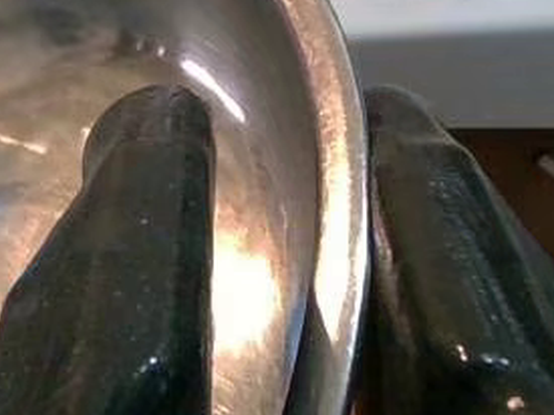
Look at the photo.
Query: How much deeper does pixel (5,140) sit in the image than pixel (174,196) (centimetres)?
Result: 10.1 centimeters.
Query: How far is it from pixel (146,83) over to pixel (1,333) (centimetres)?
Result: 9.8 centimeters.
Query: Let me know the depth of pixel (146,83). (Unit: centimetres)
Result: 15.8 centimeters.
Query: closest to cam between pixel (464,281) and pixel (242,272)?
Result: Pixel (464,281).
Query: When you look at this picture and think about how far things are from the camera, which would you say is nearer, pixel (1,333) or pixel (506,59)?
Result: Pixel (1,333).
